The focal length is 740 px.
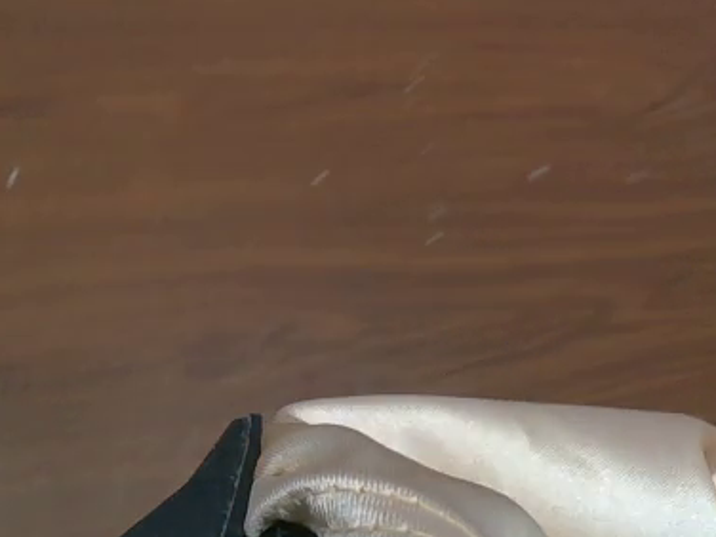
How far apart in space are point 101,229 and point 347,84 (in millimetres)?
225

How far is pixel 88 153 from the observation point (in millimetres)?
480

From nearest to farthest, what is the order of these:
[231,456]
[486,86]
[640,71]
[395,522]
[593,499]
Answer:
1. [395,522]
2. [231,456]
3. [593,499]
4. [486,86]
5. [640,71]

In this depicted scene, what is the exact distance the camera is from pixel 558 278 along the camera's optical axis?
55.7 centimetres

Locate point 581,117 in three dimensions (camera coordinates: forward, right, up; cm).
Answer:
(64.5, 18.6, 12.6)

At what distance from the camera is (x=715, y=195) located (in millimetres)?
655

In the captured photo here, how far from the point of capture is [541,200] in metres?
0.59

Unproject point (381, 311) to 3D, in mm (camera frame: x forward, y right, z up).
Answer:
(496, 15, -29)

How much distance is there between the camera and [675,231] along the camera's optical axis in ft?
2.03

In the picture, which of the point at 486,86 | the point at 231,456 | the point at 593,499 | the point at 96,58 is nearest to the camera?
the point at 231,456

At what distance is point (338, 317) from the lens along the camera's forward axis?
483mm

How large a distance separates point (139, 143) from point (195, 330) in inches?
5.45

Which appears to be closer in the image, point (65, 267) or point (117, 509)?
point (117, 509)

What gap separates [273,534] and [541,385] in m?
0.45

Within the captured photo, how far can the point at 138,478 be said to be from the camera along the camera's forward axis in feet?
1.30

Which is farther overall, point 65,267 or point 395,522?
point 65,267

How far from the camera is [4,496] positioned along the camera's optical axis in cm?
37.1

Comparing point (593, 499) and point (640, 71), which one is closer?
point (593, 499)

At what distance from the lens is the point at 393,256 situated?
0.52 m

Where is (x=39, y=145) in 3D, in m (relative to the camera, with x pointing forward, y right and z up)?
(0.471, -0.206, 0.079)

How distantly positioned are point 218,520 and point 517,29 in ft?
2.12

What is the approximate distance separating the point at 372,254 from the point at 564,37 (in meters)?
0.31

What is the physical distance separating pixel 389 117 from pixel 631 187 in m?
0.21
